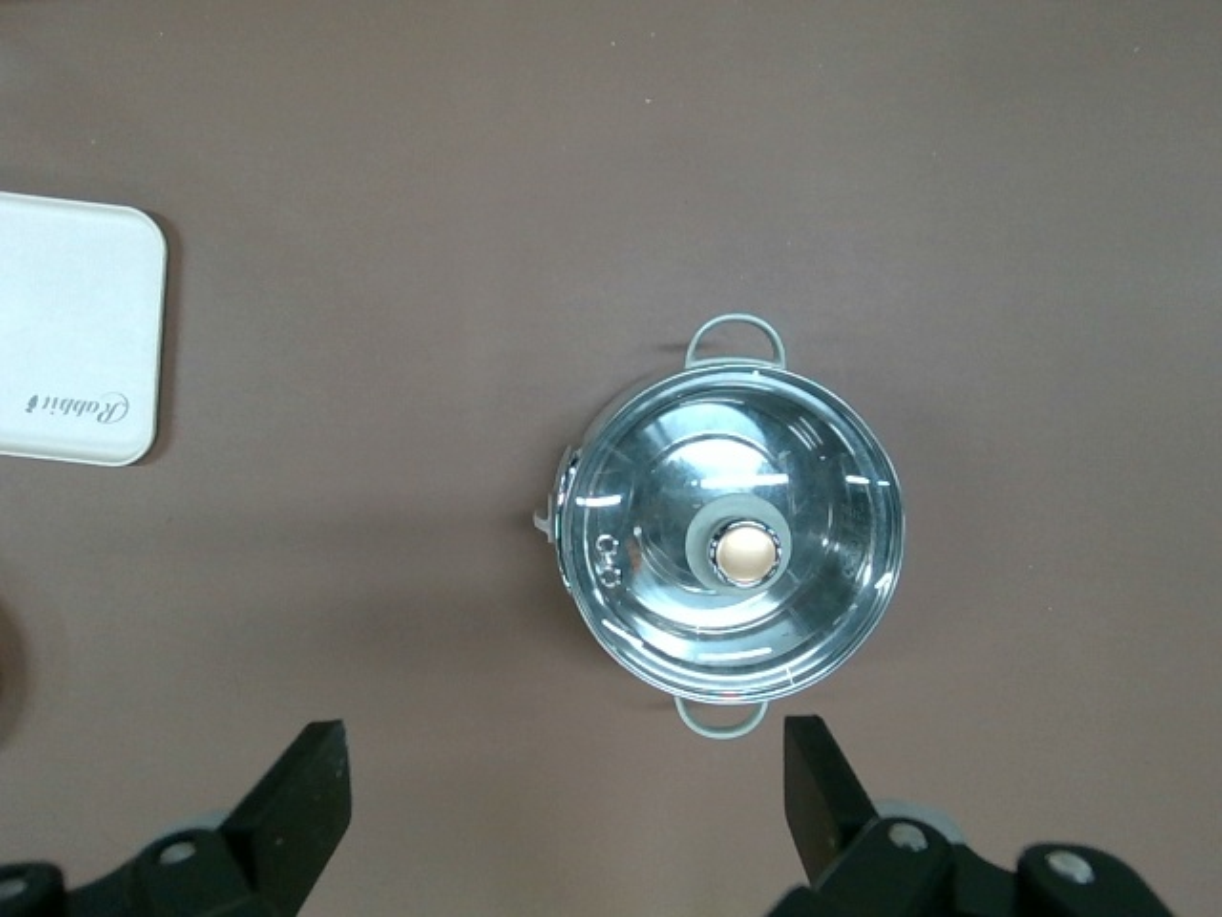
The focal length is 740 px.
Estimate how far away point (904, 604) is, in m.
0.66
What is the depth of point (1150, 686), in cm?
66.3
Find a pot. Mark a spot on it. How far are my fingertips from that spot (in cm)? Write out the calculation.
Where the fingertips would meet: pixel (567, 730), depth ~ 16.4 cm
Pot: pixel (722, 516), depth ~ 47.4 cm
Ahead = object depth - fingertip depth = 47.4 - 16.4 = 31.0 cm
Right of the fingertips ~ 7.9 cm
Down from the fingertips ~ -2.4 cm
Distance = sqrt(ahead**2 + right**2 + down**2) = sqrt(31.0**2 + 7.9**2 + (-2.4)**2) = 32.1 cm
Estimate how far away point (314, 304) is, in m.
0.63
